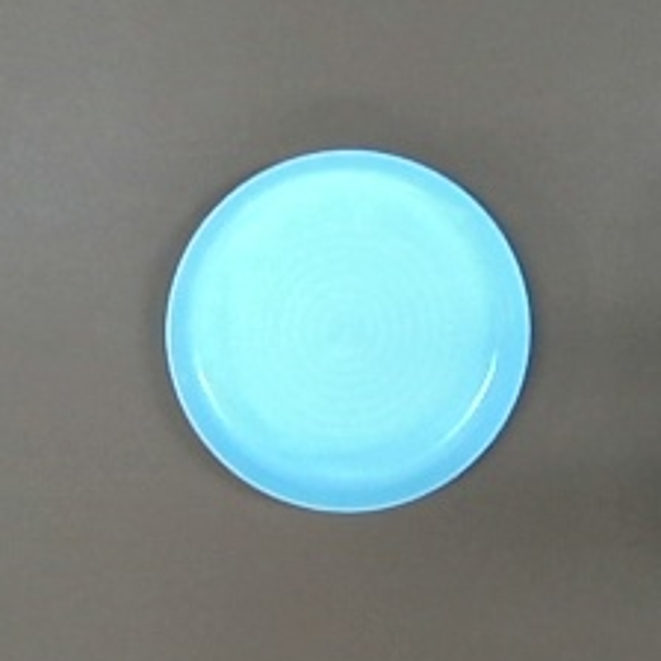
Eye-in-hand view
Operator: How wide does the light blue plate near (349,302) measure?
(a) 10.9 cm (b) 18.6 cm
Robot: (b) 18.6 cm
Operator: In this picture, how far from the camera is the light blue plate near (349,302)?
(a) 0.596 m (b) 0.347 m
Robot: (a) 0.596 m
